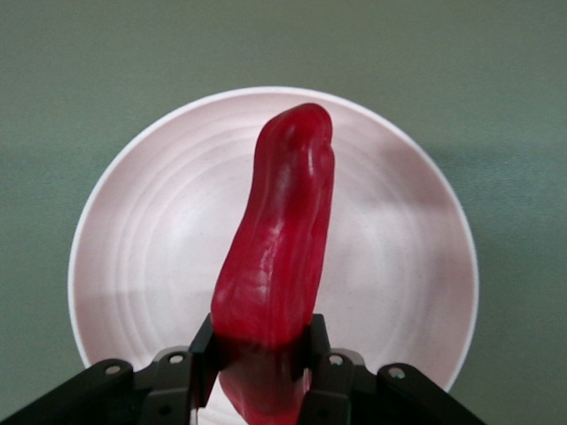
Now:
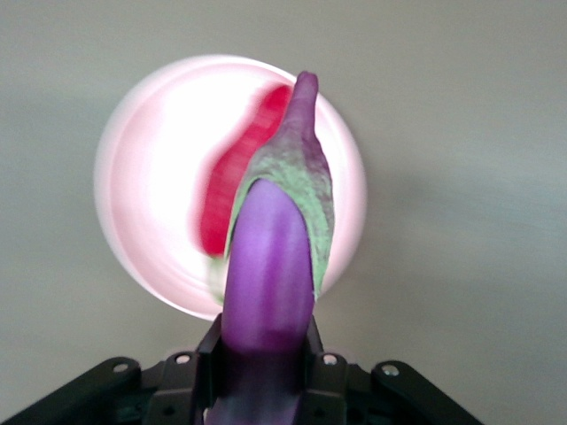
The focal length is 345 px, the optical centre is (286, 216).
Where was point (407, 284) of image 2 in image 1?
[544, 358]
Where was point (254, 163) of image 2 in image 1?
moved
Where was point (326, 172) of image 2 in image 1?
moved
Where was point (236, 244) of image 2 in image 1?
moved
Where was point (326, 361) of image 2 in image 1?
on the gripper
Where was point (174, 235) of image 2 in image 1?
hidden
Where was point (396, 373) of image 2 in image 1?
on the gripper
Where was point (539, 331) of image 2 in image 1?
out of view
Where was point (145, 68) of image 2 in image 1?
[113, 136]
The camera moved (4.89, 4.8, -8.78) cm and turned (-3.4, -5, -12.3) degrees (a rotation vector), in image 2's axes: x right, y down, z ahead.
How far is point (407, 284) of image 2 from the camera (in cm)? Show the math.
In image 1: (544, 358)
Lens distortion: small
Without the rotation = (544, 358) rotated by (3.4, 5, 12.3) degrees = (549, 400)
Disparity in x = 549 - 407 = 142 px
Pixels from centre = 549 - 286 = 263 px
Depth = (focal length × move right - pixels from centre × move ahead) / disparity = (345 × 4.89 - 263 × (-8.78)) / 142 = (1687.05 - (-2309.14)) / 142 = 3996.19 / 142 = 28.1 cm
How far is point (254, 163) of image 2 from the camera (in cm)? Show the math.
In image 1: it moved, so can't triangulate
Depth ≈ 12.3 cm
